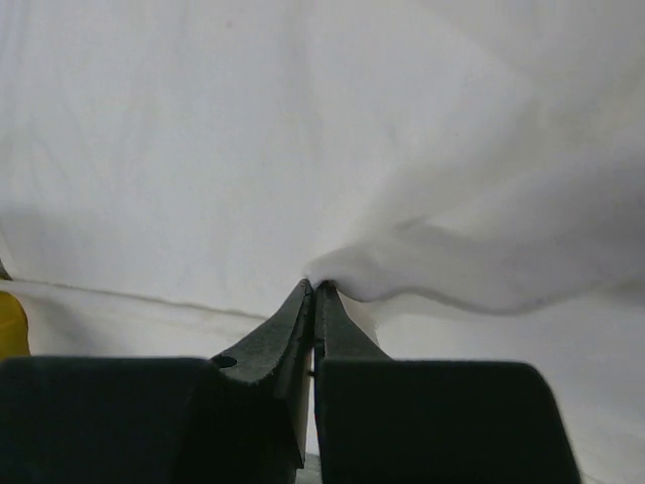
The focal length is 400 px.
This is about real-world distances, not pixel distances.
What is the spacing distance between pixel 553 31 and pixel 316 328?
0.118 meters

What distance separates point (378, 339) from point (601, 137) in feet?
0.422

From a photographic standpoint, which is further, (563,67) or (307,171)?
(307,171)

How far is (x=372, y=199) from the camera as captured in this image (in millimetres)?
178

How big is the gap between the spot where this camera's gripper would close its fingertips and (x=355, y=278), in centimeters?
4.1

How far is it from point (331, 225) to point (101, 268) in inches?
9.28

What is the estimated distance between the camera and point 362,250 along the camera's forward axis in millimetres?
185

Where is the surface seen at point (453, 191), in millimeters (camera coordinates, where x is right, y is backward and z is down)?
(49, -158, -19)

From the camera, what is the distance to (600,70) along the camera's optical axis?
0.400ft

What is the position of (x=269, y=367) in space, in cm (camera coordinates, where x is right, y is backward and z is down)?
(-1.1, -7.0, 2.3)

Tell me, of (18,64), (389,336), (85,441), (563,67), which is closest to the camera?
(85,441)

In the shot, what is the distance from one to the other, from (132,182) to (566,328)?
0.861ft

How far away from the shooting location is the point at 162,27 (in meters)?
0.205

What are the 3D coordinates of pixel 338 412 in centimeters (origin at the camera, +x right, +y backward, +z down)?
(0.1, -3.1, 1.4)

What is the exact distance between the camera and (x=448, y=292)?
17.1cm

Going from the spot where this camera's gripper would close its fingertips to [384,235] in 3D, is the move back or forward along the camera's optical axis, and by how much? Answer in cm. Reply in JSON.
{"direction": "forward", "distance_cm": 2.9}

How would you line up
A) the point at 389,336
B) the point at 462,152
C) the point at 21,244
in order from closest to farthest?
the point at 462,152
the point at 389,336
the point at 21,244

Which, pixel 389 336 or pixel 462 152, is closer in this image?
pixel 462 152

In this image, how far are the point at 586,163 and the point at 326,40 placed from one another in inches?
4.30

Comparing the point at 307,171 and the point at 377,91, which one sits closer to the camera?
the point at 377,91

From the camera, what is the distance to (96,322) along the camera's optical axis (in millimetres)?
367

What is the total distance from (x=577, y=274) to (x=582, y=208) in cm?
2.5

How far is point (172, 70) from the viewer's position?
0.695ft

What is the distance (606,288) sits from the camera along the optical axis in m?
0.141

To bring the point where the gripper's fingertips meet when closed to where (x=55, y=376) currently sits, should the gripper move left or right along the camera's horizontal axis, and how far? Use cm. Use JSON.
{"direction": "left", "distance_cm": 1.8}

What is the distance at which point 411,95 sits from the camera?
154mm

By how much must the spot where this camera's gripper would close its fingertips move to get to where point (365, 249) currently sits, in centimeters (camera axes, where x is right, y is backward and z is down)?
(2.1, -3.4, -1.4)
